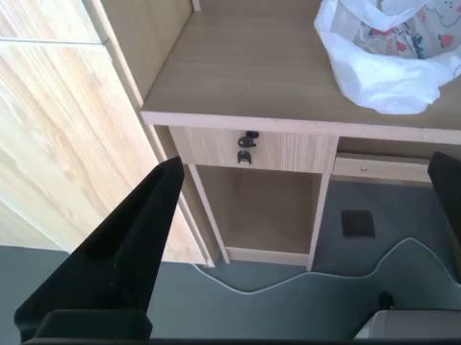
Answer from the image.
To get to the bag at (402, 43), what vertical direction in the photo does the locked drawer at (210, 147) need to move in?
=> Up.
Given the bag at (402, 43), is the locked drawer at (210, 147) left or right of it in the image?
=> Left.
